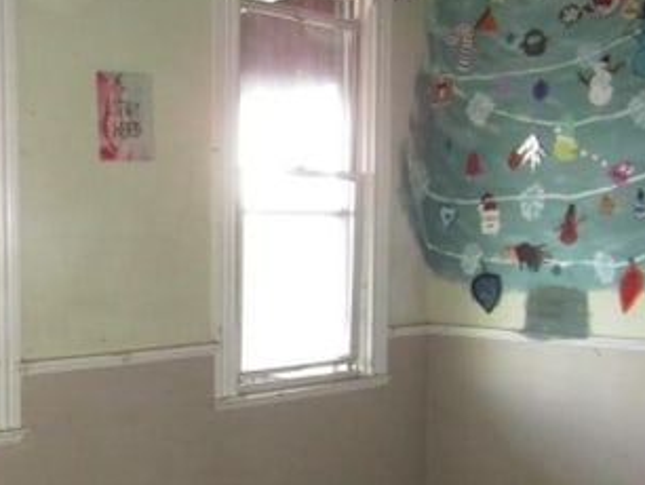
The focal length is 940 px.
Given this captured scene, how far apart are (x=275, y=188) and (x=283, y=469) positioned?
112 cm

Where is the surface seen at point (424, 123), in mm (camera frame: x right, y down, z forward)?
(443, -522, 4320)

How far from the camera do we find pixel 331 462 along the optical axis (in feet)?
12.8

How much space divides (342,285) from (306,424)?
64 centimetres

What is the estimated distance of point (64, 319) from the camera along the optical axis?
296cm

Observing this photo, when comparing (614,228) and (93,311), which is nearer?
(93,311)

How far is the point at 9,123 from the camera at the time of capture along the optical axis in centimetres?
281

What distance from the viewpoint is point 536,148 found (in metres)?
4.01

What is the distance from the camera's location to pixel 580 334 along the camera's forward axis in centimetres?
389

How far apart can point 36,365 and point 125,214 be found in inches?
23.9

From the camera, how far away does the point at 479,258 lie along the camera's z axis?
4198mm

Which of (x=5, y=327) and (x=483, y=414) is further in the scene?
(x=483, y=414)

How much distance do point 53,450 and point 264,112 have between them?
156 cm

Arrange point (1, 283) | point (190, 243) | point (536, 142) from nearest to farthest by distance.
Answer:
point (1, 283) < point (190, 243) < point (536, 142)

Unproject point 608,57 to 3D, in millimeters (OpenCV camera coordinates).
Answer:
(1072, -692, 3809)

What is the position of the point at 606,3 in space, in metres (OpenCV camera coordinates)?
(1.06, -0.90, 3.82)

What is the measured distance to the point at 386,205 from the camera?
4.14 m

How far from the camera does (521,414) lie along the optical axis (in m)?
4.07

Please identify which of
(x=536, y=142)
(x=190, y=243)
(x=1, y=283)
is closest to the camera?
(x=1, y=283)

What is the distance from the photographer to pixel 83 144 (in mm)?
3026

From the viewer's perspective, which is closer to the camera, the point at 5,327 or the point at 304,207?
the point at 5,327

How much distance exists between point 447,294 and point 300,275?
79 cm

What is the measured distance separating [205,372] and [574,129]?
1.75 metres
